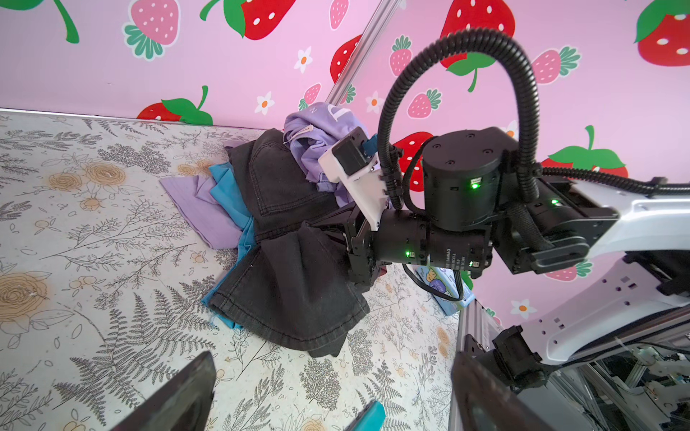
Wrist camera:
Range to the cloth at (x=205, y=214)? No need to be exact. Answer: ~15in
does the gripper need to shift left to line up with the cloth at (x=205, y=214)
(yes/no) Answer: yes
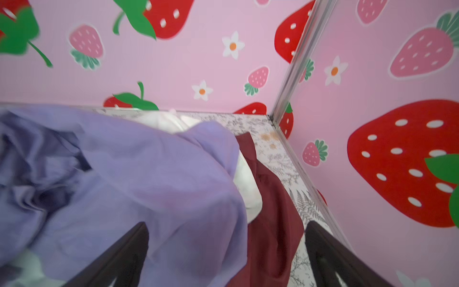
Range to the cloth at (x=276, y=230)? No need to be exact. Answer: ~11in
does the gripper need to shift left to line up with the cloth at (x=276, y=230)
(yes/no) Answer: no
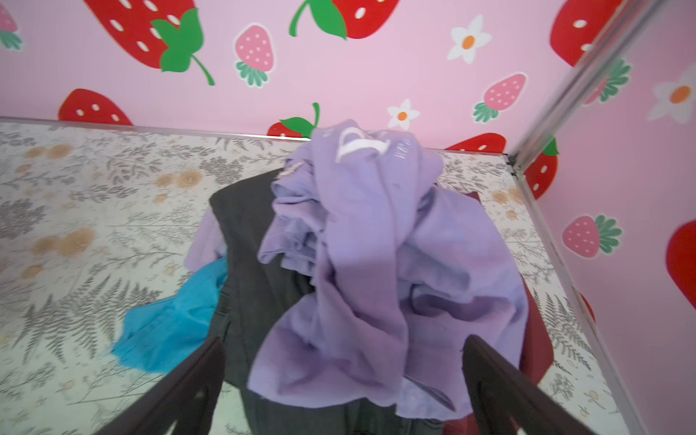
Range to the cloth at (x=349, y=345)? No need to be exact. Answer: ~7in
